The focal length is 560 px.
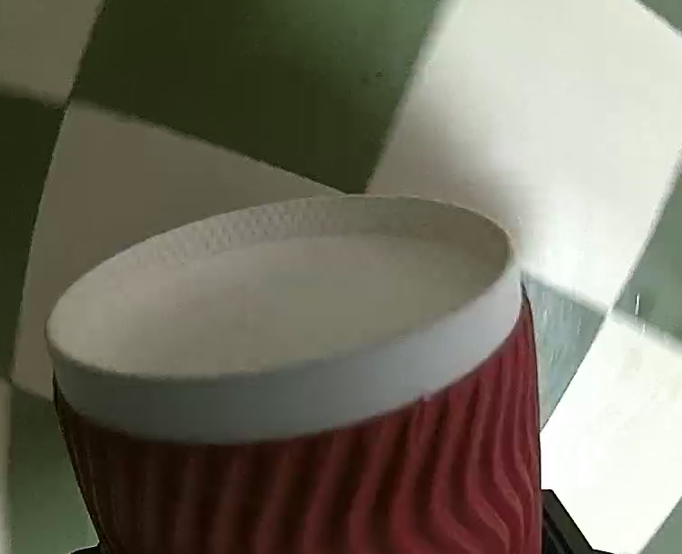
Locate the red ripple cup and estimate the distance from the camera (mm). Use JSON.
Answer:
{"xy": [321, 549], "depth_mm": 59}

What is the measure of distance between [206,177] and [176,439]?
0.209 ft

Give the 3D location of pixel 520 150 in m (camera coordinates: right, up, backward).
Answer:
(0.037, 0.027, -0.110)

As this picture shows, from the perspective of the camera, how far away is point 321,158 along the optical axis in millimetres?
109

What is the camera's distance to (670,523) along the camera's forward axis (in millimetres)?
148

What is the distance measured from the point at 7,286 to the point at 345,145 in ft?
0.273

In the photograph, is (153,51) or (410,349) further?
(153,51)

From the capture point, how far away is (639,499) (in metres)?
0.143

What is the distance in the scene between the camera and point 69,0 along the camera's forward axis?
0.314ft

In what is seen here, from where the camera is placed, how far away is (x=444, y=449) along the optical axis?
0.062 meters

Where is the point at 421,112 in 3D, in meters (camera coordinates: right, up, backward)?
(0.016, 0.033, -0.107)

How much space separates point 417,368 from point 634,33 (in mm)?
96

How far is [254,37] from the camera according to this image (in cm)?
10.1

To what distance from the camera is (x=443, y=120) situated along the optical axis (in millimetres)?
108

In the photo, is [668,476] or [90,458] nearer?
[90,458]

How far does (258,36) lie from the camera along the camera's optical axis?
0.101 meters

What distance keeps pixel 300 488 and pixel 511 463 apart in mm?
31

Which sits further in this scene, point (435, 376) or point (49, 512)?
point (49, 512)
